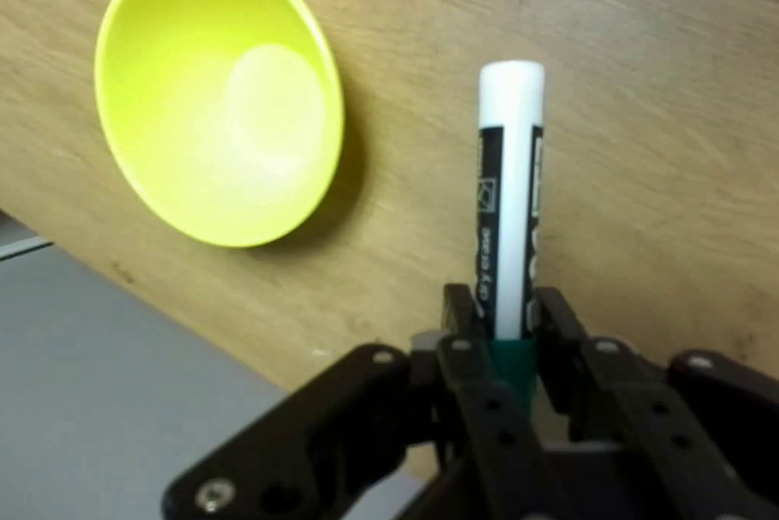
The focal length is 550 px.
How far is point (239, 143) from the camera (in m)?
0.403
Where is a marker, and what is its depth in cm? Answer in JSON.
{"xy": [512, 80], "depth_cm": 14.3}
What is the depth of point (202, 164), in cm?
39.5
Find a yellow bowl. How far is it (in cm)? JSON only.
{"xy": [218, 83], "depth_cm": 39.0}
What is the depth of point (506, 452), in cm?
8.6
